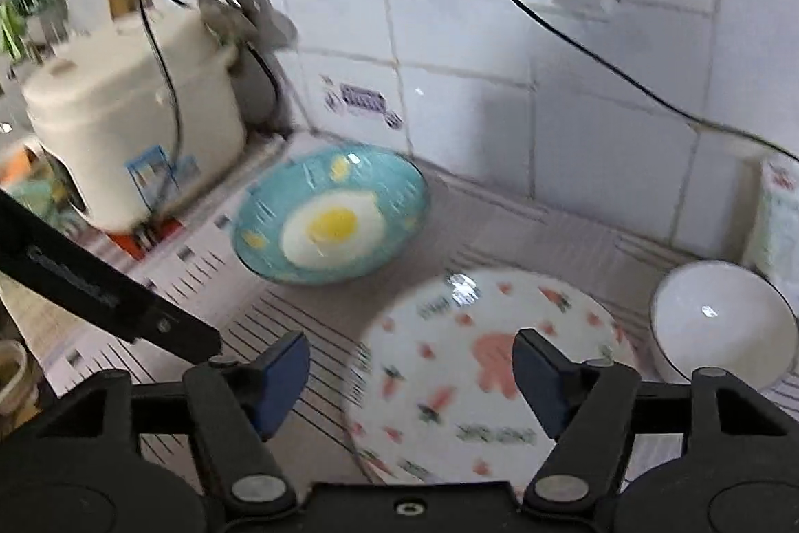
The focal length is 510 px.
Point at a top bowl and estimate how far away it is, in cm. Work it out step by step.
Pixel: (330, 216)
Endpoints: (234, 249), (426, 185)
Span in the image = sqrt((426 - 234)**2 + (249 - 185)**2) = 202 px
Physical span ~ 20.0 cm
Depth = focal length * physical span / span in the image = 510 * 20.0 / 202 = 50.5 cm
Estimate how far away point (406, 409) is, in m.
0.342
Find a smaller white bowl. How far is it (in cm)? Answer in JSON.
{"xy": [712, 315], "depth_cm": 34.0}
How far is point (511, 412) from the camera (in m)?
0.332
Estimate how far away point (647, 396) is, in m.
0.081
